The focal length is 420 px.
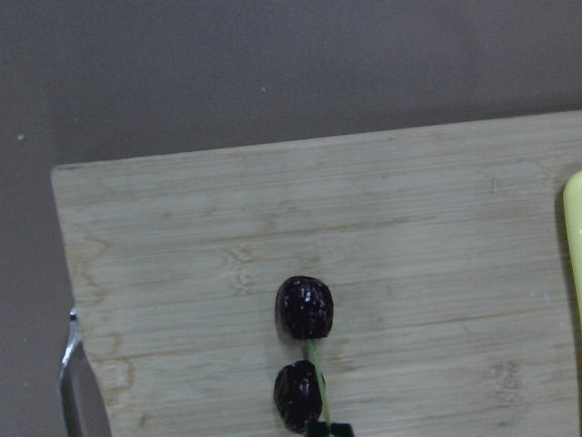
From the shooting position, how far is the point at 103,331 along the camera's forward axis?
18.0 centimetres

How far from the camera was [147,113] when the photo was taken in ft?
0.62

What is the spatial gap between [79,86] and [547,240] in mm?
217

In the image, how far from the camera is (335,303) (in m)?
0.18

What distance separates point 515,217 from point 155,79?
0.553ft

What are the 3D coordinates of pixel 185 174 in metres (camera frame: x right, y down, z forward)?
(-0.044, -0.018, 0.174)

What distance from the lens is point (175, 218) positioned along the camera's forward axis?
0.577 feet

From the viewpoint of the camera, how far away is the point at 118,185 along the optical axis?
0.570ft

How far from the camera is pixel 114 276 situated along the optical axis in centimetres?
17.8

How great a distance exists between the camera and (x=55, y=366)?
0.651 ft

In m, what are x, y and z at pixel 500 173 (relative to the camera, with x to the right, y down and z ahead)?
(0.089, -0.019, 0.180)

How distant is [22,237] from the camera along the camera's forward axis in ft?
0.63

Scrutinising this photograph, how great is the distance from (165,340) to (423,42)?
0.573 ft

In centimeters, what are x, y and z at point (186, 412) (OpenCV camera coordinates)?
(-4.6, 8.6, 18.5)

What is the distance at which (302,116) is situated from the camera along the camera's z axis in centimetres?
19.1

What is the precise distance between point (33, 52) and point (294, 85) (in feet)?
0.38

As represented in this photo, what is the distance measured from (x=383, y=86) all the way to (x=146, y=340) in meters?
0.15

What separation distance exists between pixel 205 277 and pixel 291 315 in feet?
0.13
